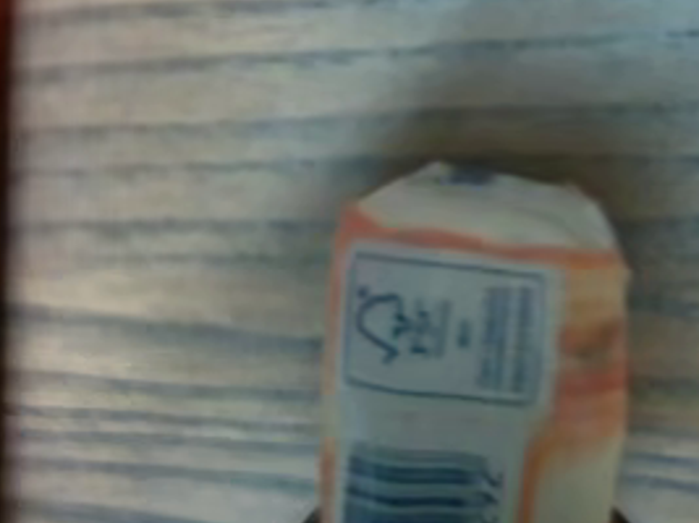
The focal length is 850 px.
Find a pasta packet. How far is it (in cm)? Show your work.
Position in the image: (477, 273)
Endpoints: (325, 436), (621, 436)
Size in the image = 621 − 325 = 296 px
Real size ≈ 2.5 cm
Distance = focal length × real size ÷ size in the image = 850 × 2.5 ÷ 296 = 7.2 cm
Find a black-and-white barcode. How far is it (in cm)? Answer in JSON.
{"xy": [420, 495], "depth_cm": 6.9}
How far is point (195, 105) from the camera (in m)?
0.12
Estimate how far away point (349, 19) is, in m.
0.12
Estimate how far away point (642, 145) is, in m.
0.12
